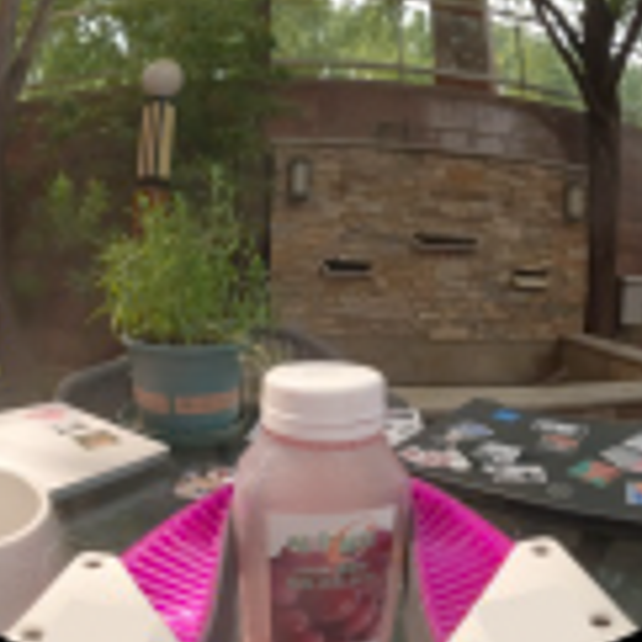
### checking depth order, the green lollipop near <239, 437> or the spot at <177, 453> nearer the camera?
Green lollipop not visible.

### Say the depth of the spot at <34, 448>. (in centimeters)
37.1 centimeters.

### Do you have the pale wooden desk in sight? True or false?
False.

### Need depth of the spot at <543, 506> from the camera. (in centimeters)
30.8 centimeters.

### Which sits closer to the camera, the spot at <167, 474> or the potted plant, in this frame?
The spot at <167, 474>.

### At which pixel can you see a desk, and how far away, in centimeters?
<570, 522>, 29.1 centimeters

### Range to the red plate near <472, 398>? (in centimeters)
Not in the image.

